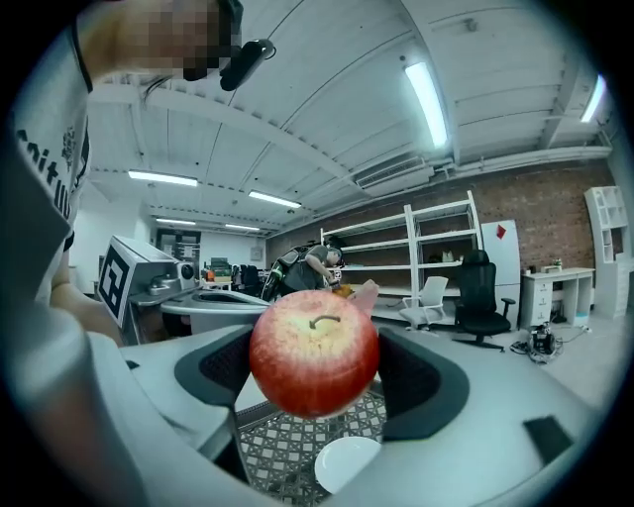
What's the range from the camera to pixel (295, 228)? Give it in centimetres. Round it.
492 cm
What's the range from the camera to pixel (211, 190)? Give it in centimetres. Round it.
262 cm
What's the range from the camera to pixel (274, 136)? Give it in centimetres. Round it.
147 cm
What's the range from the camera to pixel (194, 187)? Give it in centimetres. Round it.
239 cm
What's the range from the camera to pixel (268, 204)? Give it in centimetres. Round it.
364 cm
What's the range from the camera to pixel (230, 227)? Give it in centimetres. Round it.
461 cm
